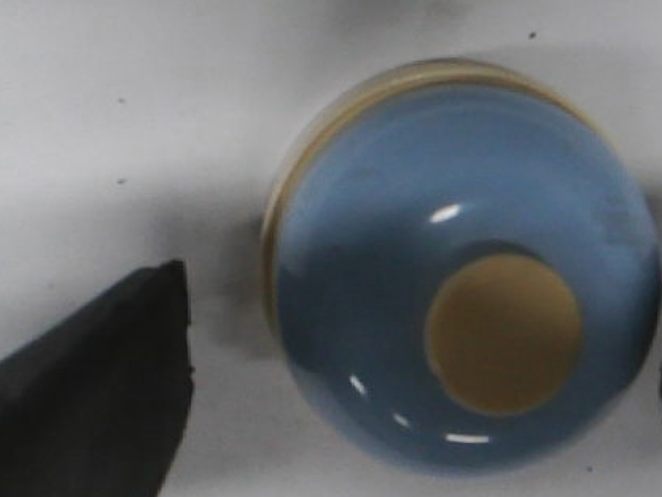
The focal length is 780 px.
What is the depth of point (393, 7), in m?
0.14
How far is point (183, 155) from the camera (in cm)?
13.4
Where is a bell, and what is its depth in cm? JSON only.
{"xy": [465, 289], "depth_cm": 9.7}
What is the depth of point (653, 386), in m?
0.15
